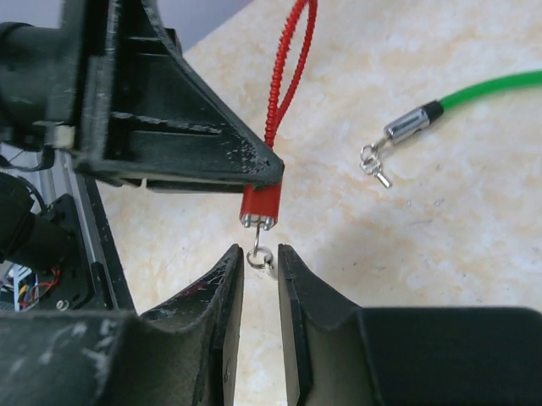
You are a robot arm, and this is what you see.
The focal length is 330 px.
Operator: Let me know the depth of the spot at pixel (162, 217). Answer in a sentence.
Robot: The camera sees the spot at pixel (162, 217) at a depth of 0.417 meters.
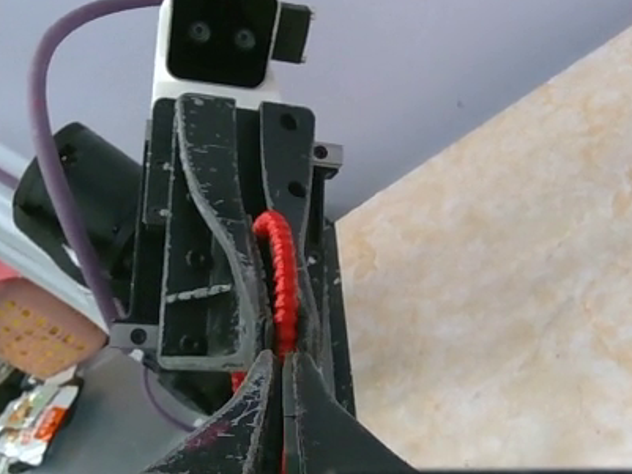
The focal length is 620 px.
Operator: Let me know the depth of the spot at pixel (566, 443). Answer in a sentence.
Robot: The camera sees the spot at pixel (566, 443) at a depth of 0.365 meters.
